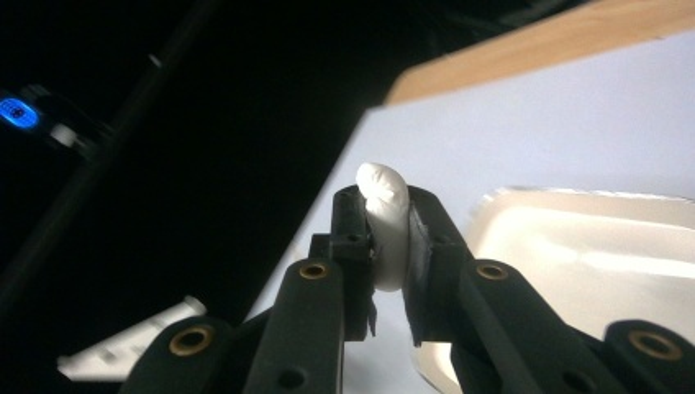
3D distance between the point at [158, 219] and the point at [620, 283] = 98.6cm.
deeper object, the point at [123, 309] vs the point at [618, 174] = The point at [123, 309].
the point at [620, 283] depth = 19.4cm.
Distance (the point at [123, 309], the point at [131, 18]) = 76.0cm.
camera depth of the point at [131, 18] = 91.4cm.
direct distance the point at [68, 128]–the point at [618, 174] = 111.4cm.
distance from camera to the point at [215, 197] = 96.0cm.
